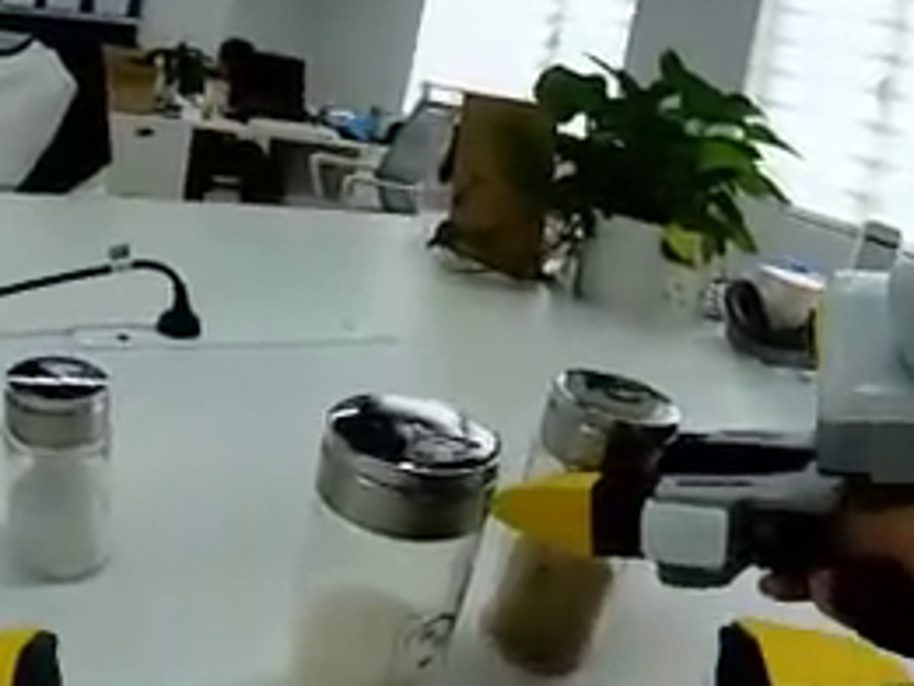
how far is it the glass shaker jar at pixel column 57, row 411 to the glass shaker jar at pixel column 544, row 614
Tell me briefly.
Looks like 20.9 cm.

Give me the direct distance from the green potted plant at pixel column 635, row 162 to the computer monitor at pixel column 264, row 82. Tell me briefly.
Just about 271.9 cm.

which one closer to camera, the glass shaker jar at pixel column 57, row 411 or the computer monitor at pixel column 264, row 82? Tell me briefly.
The glass shaker jar, I think.

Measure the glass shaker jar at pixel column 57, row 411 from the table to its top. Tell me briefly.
Its top is 8.8 cm up.

